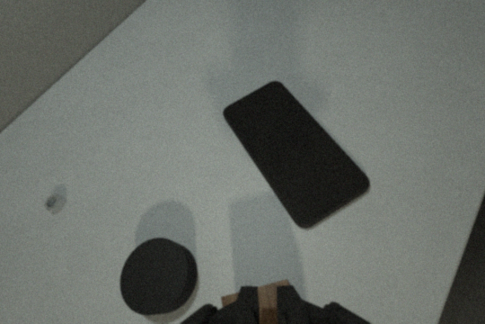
### Side offset from my fingertips to the nut (cm)? Leave out the unit. Positive means left.
21.6

### Estimate the left/right move needed to align the gripper with the phone. Answer in cm. Leave out the unit. Count left as positive.
-3.5

### Fingertips to the cylinder: how far (cm)? Leave out the unit.
10.6

### As the gripper's camera sees it, which way, up or down, to aim at the phone?
up

